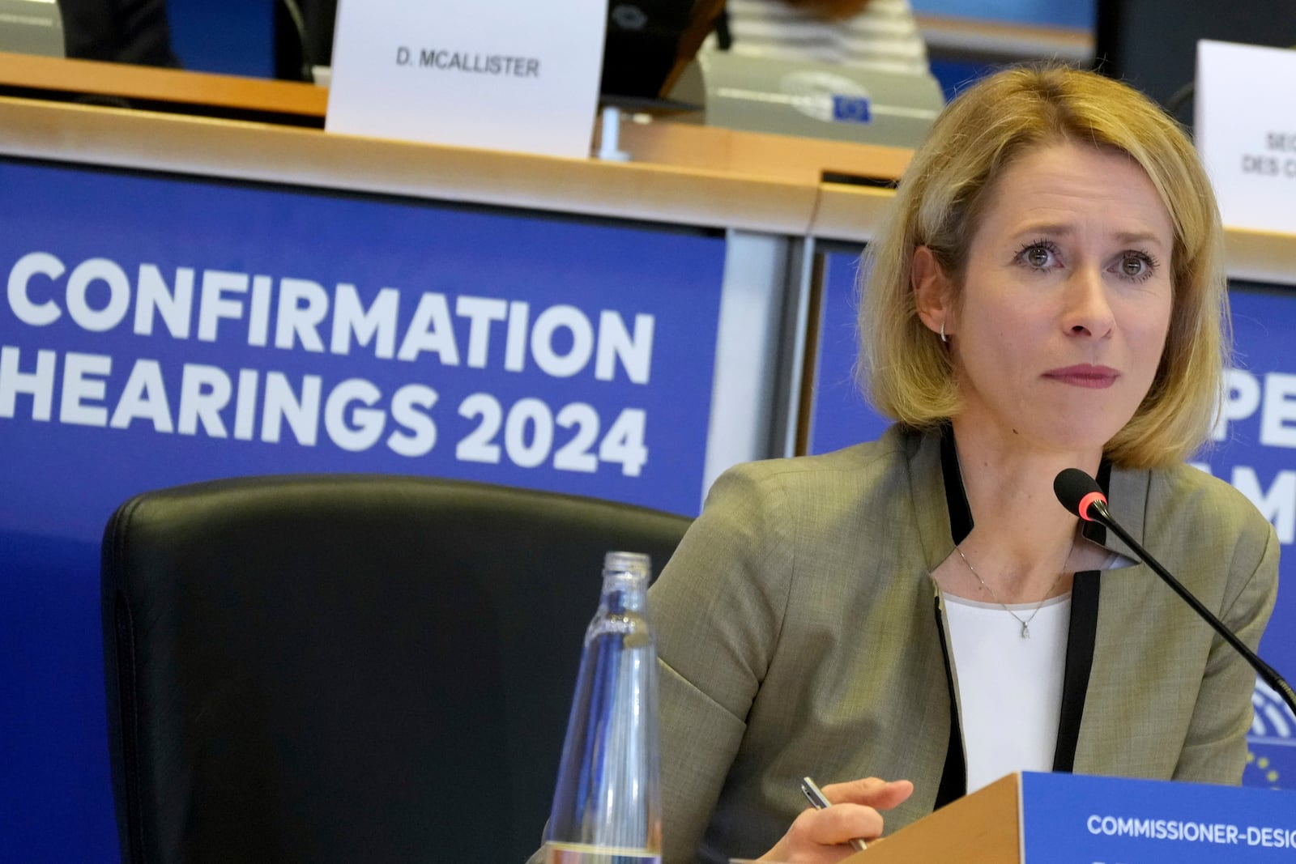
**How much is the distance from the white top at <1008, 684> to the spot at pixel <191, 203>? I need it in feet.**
2.6

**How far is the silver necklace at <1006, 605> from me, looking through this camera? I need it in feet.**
5.0

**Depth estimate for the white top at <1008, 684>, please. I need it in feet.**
4.9

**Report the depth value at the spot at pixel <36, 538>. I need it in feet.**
6.1

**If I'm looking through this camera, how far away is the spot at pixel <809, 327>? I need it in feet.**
6.4

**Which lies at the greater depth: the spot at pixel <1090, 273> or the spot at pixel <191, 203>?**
spot at pixel <191, 203>

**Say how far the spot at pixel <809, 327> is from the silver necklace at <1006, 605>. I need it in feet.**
1.6

